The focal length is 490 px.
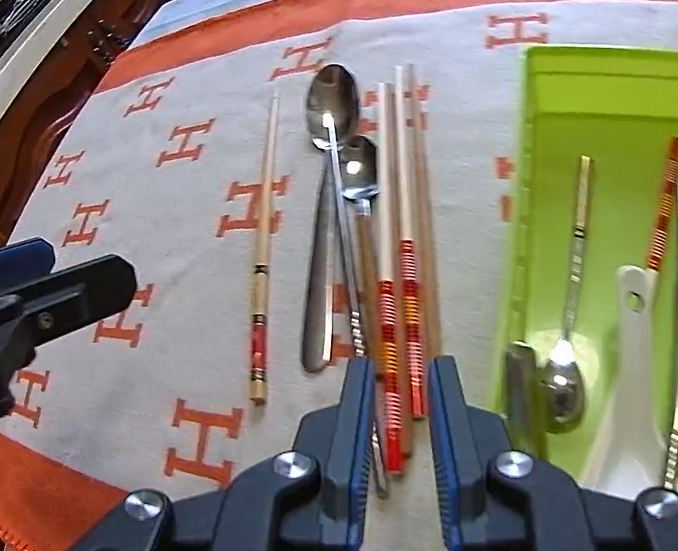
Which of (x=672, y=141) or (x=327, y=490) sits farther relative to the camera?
(x=672, y=141)

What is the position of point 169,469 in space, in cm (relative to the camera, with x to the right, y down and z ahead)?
(-9.2, 10.3, 23.4)

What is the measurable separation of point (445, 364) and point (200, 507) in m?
0.066

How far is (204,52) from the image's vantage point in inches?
17.43

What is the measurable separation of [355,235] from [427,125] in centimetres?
8.8

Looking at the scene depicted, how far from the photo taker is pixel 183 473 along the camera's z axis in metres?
0.230

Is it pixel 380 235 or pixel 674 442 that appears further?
pixel 380 235

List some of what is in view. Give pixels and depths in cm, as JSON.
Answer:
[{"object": "big spoon", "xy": [324, 206], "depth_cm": 28.0}, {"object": "green tray", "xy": [625, 79], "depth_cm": 21.7}, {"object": "small spoon", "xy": [360, 182], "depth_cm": 27.2}]

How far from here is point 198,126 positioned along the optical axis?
374 millimetres

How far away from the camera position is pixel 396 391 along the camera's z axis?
8.02 inches

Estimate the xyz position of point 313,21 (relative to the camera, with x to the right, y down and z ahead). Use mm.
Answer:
(-29, -229, 398)

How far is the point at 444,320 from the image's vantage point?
222 millimetres

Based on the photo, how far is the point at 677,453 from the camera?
0.482 feet

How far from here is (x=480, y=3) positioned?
13.18 inches

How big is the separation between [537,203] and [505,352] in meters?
0.108

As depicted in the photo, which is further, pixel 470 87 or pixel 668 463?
pixel 470 87

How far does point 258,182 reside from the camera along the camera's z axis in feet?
1.028

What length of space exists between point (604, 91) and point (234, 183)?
24.1cm
